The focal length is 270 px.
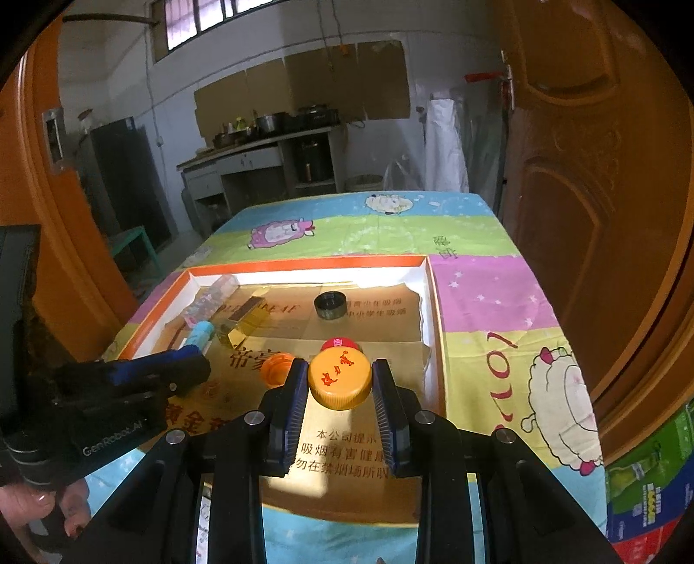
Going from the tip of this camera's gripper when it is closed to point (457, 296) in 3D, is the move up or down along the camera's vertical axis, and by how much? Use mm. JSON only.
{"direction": "up", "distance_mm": 37}

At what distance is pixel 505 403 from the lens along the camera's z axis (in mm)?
157

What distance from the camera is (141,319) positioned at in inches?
11.65

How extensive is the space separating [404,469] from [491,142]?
1612 mm

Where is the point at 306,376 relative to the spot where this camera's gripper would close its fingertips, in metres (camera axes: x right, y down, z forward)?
(-0.017, -0.001, -0.015)

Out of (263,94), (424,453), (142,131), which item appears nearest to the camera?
(424,453)

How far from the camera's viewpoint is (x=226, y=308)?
0.939 feet

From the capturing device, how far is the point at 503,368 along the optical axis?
0.593 ft

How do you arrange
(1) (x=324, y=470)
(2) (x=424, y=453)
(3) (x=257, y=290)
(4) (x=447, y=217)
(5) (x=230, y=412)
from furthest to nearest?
(4) (x=447, y=217)
(3) (x=257, y=290)
(5) (x=230, y=412)
(1) (x=324, y=470)
(2) (x=424, y=453)

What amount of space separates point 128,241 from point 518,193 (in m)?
1.93

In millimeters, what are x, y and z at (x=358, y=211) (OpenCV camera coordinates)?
(28, -149, 451)

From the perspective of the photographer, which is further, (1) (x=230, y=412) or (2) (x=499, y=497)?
(1) (x=230, y=412)

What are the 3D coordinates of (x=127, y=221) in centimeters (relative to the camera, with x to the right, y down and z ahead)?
(-211.0, -74.5, 192.7)

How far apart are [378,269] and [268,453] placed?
223mm

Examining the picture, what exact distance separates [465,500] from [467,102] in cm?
222.5

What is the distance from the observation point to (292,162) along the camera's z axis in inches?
62.63

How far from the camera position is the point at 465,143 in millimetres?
1318

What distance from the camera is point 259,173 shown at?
1723 mm

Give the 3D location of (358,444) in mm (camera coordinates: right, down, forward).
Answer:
(10, 95, 155)

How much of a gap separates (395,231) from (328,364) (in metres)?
0.30

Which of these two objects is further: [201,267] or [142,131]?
[142,131]

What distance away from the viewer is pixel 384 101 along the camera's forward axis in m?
1.59

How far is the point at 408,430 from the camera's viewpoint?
72 mm

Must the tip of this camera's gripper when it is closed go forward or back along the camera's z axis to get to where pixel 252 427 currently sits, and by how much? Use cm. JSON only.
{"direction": "back", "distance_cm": 5.6}

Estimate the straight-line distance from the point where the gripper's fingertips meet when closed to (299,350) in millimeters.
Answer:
97

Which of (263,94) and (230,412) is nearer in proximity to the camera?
(230,412)

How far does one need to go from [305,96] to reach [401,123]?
768mm
